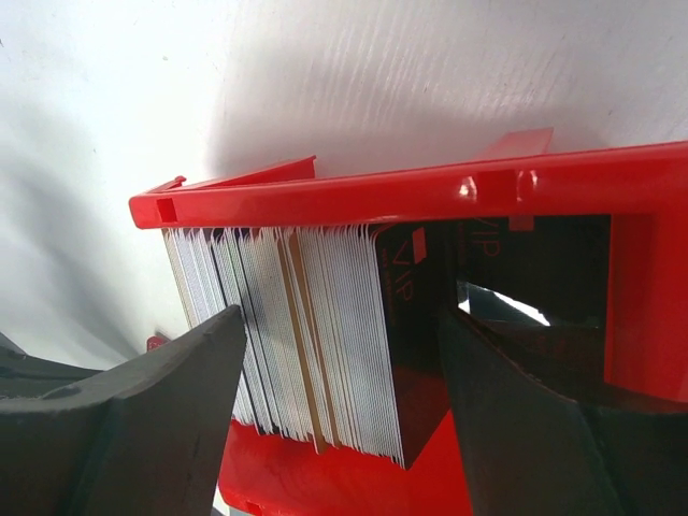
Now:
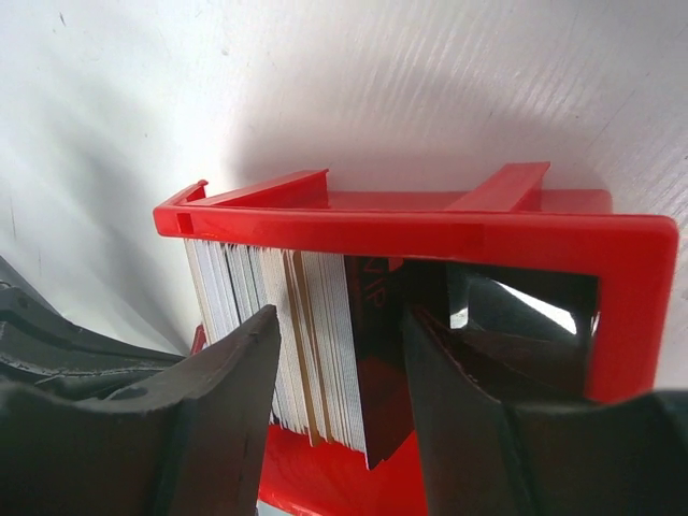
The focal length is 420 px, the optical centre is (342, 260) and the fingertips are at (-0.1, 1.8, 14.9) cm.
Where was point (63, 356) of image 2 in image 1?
[4, 384]
